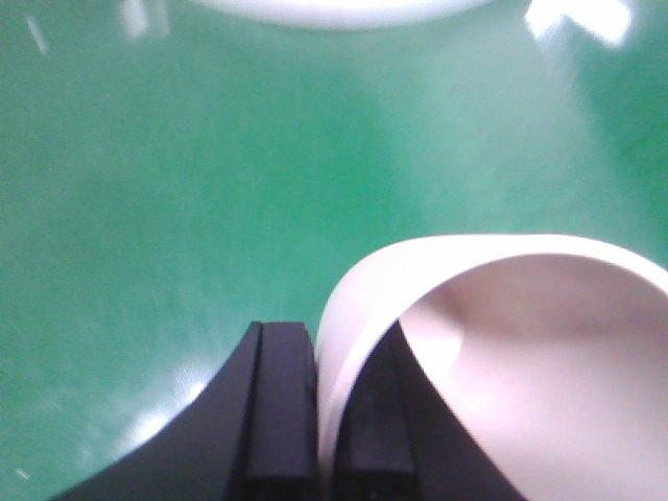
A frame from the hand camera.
Quick one: depth of the point at column 509, row 227?
Options: 36.6 centimetres | 59.6 centimetres | 13.8 centimetres | 22.4 centimetres
36.6 centimetres
Not the pixel distance, the real one: how far is the point at column 79, row 219 from the point at column 574, row 280?
Options: 33.7 centimetres | 60.5 centimetres | 18.8 centimetres | 108.7 centimetres
33.7 centimetres
Say the depth of the point at column 574, row 280.
Options: 36.8 centimetres | 66.5 centimetres | 20.4 centimetres | 11.3 centimetres
11.3 centimetres
What distance is the point at column 475, row 33 from the camera at?
Options: 44.4 centimetres | 64.8 centimetres
44.4 centimetres
Tell me if the point at column 79, row 219 is beyond 20 centimetres from the camera.
Options: No | Yes
Yes
If you stretched a string from the point at column 548, row 320 straight to the point at column 559, row 401, how long would it be?
1.9 centimetres
Which one is less deep in the scene, the point at column 548, row 320 or the point at column 472, row 116?
Options: the point at column 548, row 320 | the point at column 472, row 116
the point at column 548, row 320
